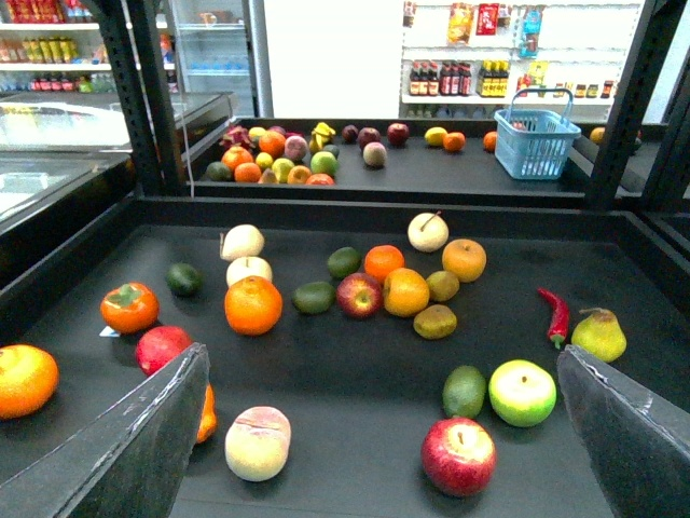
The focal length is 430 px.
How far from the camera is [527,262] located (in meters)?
0.95

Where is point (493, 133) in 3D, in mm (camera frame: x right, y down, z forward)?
(615, -545, 1780)

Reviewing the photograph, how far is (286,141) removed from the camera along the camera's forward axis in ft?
5.33

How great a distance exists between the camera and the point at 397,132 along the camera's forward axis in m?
1.86

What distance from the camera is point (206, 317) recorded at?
0.77 meters

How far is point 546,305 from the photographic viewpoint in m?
0.81

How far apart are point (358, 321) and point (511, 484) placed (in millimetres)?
350

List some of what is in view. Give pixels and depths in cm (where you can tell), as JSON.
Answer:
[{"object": "big red apple", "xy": [458, 454], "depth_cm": 47.7}, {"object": "orange", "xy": [385, 262], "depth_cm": 84.1}, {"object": "pear", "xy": [601, 334], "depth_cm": 66.3}, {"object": "small red apple", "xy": [358, 295], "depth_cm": 75.1}, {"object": "red chili", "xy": [555, 315], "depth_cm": 75.7}, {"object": "shelf", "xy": [356, 210]}]

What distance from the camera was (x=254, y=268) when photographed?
0.79 m

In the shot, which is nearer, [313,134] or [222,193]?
[222,193]

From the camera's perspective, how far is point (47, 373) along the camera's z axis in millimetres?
587

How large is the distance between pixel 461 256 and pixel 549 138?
824 mm

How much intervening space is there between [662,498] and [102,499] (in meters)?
0.09

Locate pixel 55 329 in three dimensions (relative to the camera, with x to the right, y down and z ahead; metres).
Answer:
(-0.508, 0.114, 0.745)

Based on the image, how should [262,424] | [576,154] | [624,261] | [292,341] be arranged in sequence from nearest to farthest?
[262,424] < [292,341] < [624,261] < [576,154]

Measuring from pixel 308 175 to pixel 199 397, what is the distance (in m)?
1.26

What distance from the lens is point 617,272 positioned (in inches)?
35.90
